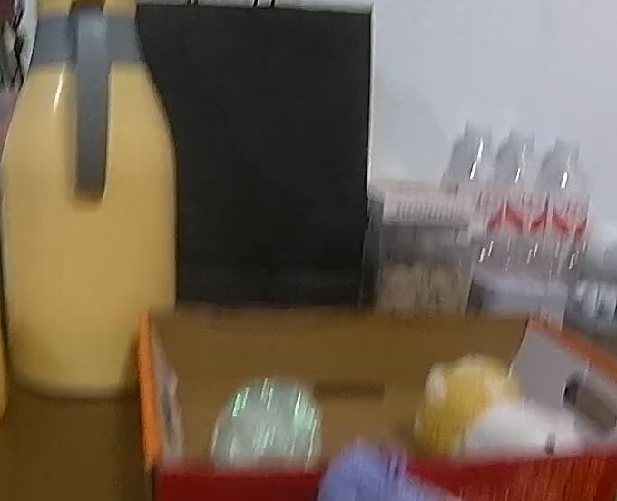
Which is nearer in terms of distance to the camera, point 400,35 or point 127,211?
point 127,211

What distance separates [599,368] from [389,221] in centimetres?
24.8

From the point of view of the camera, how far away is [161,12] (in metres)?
0.603

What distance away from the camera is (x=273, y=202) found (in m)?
0.650

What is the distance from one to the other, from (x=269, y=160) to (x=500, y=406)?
33.0 cm

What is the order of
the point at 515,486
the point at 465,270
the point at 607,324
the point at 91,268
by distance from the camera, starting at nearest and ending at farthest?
the point at 515,486 < the point at 91,268 < the point at 465,270 < the point at 607,324

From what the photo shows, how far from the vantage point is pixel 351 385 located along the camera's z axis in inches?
21.08

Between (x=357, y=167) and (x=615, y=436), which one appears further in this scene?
(x=357, y=167)

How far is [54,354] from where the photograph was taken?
1.586 ft

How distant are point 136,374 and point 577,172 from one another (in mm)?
594

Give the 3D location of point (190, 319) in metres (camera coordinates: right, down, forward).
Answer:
(-0.087, 0.050, 0.490)

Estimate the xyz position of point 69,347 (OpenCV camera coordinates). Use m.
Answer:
(-0.179, 0.071, 0.482)

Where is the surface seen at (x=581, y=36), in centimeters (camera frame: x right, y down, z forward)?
(36.3, -28.6, 80.7)

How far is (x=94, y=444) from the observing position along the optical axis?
420mm

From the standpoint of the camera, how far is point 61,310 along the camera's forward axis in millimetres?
477

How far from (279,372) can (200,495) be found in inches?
9.60

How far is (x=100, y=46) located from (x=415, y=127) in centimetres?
44.5

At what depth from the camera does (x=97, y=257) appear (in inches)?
18.72

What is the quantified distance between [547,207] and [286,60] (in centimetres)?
36.5

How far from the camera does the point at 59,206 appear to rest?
1.515 feet

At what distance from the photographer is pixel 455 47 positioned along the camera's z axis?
774 millimetres

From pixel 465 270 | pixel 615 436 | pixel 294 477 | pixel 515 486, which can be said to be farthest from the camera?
pixel 465 270

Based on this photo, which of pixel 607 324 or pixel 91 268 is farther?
pixel 607 324
